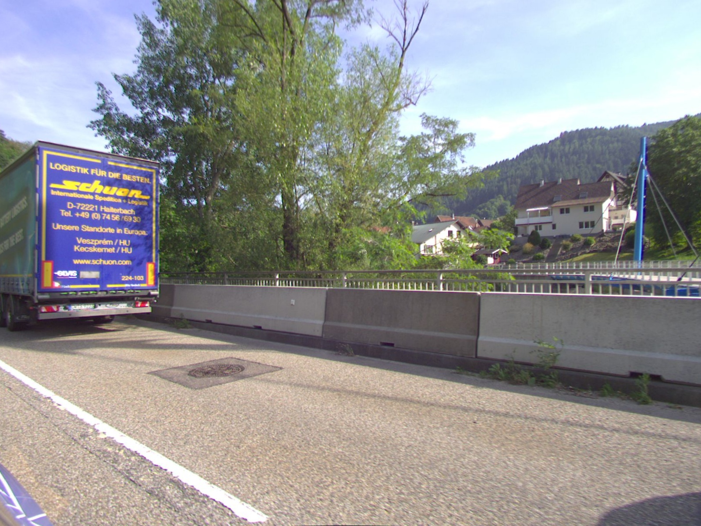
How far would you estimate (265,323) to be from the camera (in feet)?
30.3

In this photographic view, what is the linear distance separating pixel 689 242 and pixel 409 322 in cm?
7036

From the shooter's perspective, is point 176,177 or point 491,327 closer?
point 491,327

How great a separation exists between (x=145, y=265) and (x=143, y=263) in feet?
0.81

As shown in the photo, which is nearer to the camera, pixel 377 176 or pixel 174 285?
pixel 174 285

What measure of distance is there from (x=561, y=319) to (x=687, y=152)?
6602cm

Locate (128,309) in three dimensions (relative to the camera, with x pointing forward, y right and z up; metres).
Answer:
(11.43, -5.81, -1.18)

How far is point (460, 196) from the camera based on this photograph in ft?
50.7

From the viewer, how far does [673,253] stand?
202ft

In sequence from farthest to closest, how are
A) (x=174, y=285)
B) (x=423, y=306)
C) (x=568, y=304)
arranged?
1. (x=174, y=285)
2. (x=423, y=306)
3. (x=568, y=304)

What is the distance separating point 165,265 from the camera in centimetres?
981

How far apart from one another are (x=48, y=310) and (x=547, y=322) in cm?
1031

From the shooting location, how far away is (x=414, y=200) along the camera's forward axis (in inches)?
570

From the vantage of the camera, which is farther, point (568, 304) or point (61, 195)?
point (61, 195)

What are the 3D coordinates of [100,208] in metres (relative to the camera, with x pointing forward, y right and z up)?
(8.72, -5.00, 1.06)

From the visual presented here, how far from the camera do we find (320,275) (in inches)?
446

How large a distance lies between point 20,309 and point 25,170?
3022mm

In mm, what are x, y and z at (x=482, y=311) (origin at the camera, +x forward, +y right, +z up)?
(6392, 1926, -684)

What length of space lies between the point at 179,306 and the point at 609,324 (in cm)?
1009

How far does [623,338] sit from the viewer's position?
5.06 meters

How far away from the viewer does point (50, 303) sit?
9083 mm

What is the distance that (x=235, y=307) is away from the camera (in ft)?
33.1

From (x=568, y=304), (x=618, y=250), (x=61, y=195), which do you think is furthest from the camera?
(x=618, y=250)
